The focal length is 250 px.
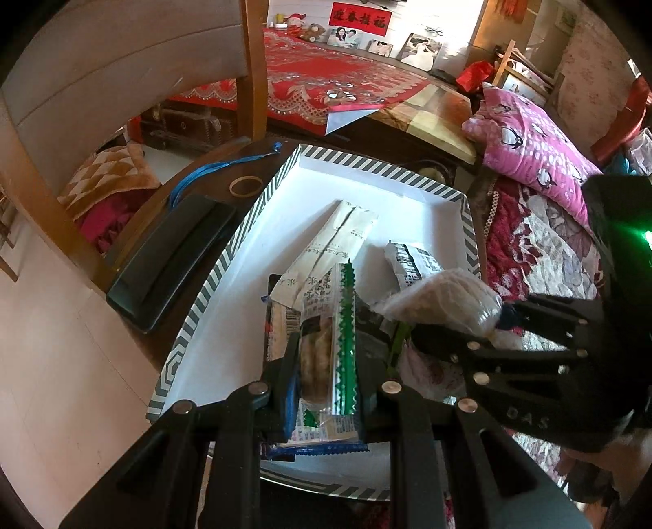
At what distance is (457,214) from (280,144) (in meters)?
0.271

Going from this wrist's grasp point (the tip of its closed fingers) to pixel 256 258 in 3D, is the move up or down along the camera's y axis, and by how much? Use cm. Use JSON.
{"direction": "up", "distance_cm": 4.9}

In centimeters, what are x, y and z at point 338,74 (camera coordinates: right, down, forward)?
(4.2, -62.5, 59.7)

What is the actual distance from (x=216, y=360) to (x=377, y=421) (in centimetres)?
14.8

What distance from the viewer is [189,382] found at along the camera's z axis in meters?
0.159

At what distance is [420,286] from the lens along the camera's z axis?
0.145m

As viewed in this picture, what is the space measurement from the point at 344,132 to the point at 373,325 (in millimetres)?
545

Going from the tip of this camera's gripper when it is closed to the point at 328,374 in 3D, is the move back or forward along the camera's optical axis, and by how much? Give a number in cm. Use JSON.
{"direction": "back", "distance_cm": 4.2}

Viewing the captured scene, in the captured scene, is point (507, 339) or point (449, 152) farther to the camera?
point (449, 152)

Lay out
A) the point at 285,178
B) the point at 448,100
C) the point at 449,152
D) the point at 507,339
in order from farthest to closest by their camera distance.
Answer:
the point at 448,100, the point at 449,152, the point at 285,178, the point at 507,339

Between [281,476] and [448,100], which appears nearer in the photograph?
[281,476]

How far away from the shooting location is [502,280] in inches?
11.17

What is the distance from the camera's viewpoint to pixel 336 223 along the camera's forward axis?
0.241m

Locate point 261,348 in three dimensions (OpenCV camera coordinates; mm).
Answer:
(-49, 58, 184)

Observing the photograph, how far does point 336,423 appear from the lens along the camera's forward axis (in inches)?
5.65

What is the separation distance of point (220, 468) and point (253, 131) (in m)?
0.412

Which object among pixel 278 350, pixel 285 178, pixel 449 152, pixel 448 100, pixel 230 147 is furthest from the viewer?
pixel 448 100

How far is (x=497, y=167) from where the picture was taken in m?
0.389

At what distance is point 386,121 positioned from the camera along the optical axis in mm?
464

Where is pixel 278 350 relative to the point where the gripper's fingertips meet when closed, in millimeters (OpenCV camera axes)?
(-31, 17, 32)

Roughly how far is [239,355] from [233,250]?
0.087m

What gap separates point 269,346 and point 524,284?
0.350m

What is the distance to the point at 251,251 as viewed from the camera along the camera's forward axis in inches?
8.93

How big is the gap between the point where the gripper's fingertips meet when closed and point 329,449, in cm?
8.2

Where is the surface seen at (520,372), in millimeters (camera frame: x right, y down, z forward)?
(90, 45, 83)

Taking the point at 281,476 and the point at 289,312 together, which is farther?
the point at 289,312

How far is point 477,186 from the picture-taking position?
47.5 centimetres
